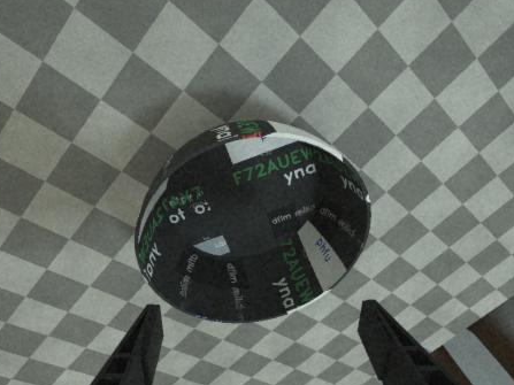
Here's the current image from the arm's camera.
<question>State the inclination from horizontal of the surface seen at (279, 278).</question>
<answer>about 76°</answer>
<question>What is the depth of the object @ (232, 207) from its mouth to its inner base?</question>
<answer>about 41 mm</answer>
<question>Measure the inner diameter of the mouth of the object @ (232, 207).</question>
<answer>about 111 mm</answer>
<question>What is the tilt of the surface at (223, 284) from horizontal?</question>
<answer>about 76°</answer>
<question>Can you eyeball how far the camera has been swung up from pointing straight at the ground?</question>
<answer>about 34°</answer>
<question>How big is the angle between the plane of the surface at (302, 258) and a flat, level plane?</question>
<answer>about 74°</answer>
